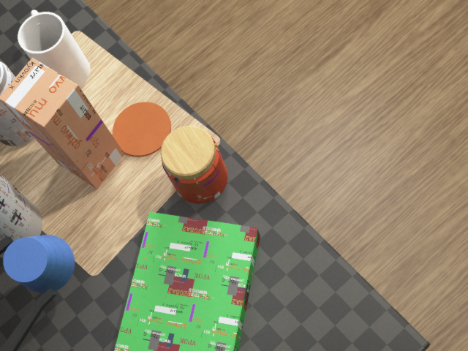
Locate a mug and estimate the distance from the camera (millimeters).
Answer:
[61, 54], 1019 millimeters

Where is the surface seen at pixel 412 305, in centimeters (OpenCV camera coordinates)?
(44.5, 32.4, 182.9)

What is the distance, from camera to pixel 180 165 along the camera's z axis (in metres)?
0.913

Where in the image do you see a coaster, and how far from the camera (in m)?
[142,129], 1.052 m

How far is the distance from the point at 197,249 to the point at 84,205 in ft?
0.628

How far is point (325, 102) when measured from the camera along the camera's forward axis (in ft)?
6.824

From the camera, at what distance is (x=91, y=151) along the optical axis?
0.964 meters

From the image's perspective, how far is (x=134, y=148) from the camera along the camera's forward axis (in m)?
1.041

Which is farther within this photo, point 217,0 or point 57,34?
point 217,0

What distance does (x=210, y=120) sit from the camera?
83.11 inches

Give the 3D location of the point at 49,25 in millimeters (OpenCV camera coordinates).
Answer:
(-265, -215, 1051)

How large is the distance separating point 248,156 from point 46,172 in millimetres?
1048

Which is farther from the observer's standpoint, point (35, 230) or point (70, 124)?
point (35, 230)

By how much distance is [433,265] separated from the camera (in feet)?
6.102

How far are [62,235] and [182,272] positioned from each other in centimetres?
19.4

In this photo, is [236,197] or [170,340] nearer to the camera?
[170,340]

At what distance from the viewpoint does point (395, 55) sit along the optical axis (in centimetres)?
210.7

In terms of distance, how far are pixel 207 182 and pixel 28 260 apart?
242mm

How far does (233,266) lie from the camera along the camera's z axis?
36.29 inches
